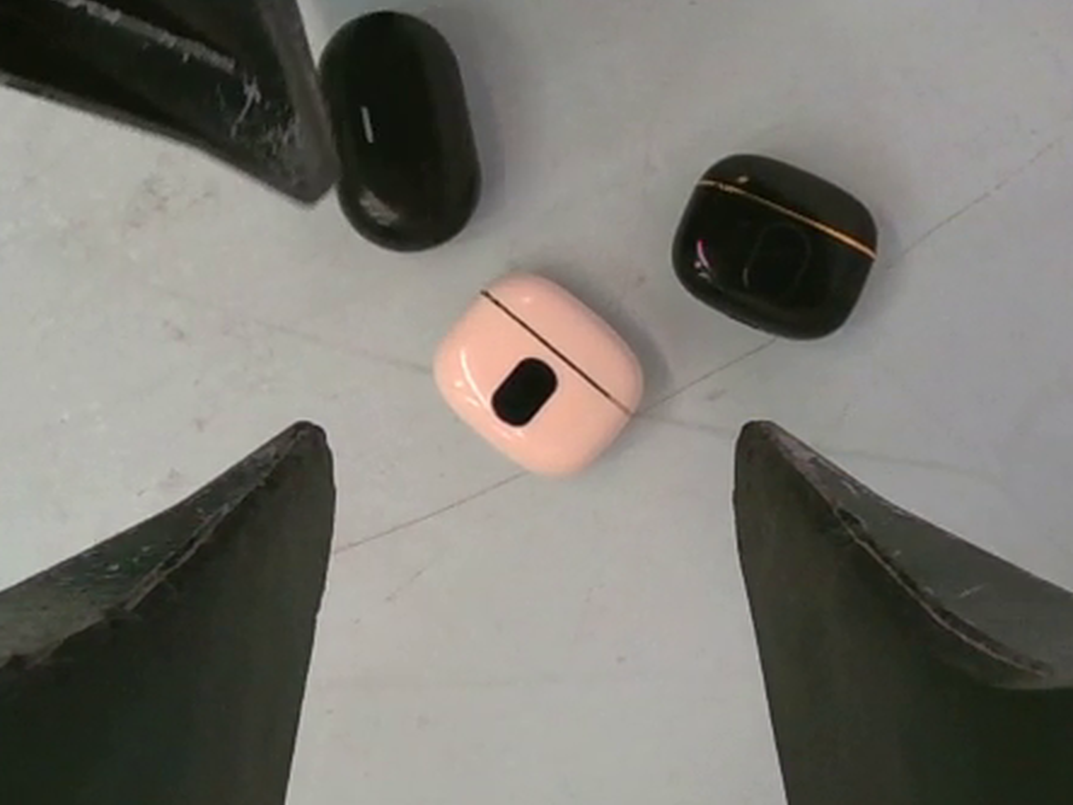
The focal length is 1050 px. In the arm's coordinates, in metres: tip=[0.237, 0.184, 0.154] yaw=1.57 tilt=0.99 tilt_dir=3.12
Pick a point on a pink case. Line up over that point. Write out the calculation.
Pink case: at (528, 322)
Spot straight below the gripper: (518, 435)
Offset right in the picture ≈ 0.003 m
Offset up in the picture ≈ 0.030 m
Picture right, in the arm's axes = (cos(yaw), sin(yaw)) = (cos(1.57), sin(1.57)) = (0.001, 1.000)
Picture up, in the arm's axes = (-sin(yaw), cos(yaw)) = (-1.000, 0.001)
Move = offset right × picture right + offset up × picture up = 0.003 × (0.001, 1.000) + 0.030 × (-1.000, 0.001) = (-0.030, 0.003) m
Goal = tip + move = (0.237, 0.184) + (-0.030, 0.003) = (0.207, 0.187) m
Length of the move = √((-0.030)² + 0.003²) = 0.030 m
Lined up before the move (within 0.02 m)? 0.030 ≥ 0.02, so no
